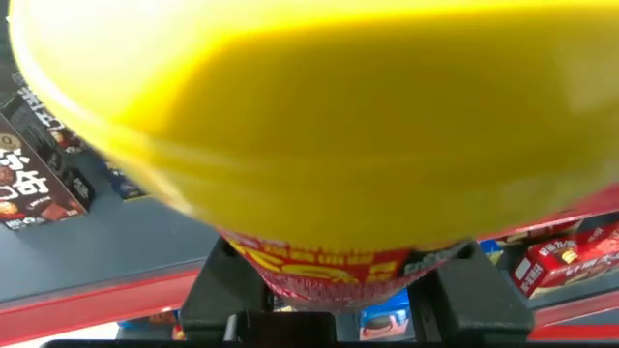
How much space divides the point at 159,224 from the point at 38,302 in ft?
0.42

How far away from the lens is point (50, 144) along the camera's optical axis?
13.95 inches

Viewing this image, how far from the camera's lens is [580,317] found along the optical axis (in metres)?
0.70

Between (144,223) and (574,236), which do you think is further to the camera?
(574,236)

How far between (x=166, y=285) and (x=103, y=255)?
8.6cm

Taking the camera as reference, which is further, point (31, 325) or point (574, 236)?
point (574, 236)

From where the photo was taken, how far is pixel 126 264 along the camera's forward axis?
0.33 metres

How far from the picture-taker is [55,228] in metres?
0.38

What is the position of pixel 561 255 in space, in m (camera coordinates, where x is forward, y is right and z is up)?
(0.630, 0.512, -0.155)

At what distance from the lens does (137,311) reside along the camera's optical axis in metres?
0.33

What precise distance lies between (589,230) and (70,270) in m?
0.92

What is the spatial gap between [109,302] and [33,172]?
16.6 centimetres

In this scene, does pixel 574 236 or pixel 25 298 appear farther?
pixel 574 236

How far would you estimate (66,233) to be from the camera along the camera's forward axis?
372 millimetres

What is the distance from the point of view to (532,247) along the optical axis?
64.5cm

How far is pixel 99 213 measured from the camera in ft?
1.29

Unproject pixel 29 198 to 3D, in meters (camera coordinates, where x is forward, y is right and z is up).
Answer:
(0.367, -0.322, -0.023)

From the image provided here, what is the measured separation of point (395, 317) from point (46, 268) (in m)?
0.53

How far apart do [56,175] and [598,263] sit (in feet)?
3.10

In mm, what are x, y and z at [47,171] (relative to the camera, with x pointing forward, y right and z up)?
(347, -284, 8)

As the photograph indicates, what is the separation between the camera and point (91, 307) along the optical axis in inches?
12.66
